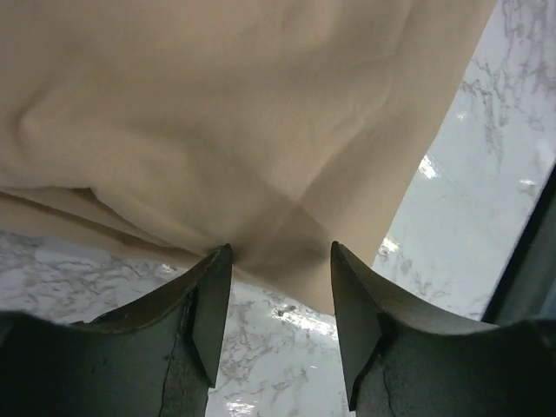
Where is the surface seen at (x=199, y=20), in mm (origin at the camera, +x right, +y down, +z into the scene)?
(-30, -68, 122)

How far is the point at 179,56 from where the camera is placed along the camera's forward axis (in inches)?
4.74

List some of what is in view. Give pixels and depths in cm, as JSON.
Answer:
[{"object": "cloth", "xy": [261, 114], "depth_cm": 13.3}]

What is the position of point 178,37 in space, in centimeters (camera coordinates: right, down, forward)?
(-3.7, -6.1, 11.9)

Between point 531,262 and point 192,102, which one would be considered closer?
point 192,102

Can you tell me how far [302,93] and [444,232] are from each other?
0.206 m

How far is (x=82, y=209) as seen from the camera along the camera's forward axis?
11.8cm

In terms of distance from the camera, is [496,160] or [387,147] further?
[496,160]

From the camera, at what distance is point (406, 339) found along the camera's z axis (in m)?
0.058

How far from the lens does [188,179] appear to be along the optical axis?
128 mm

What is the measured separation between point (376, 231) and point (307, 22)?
0.102 m

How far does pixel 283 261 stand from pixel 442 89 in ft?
0.380

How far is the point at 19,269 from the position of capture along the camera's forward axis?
0.129 metres

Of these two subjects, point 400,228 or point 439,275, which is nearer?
point 400,228

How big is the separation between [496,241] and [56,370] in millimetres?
391

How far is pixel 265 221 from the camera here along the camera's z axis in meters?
0.147

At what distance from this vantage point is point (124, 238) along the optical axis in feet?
0.443

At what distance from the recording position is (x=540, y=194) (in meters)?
0.381
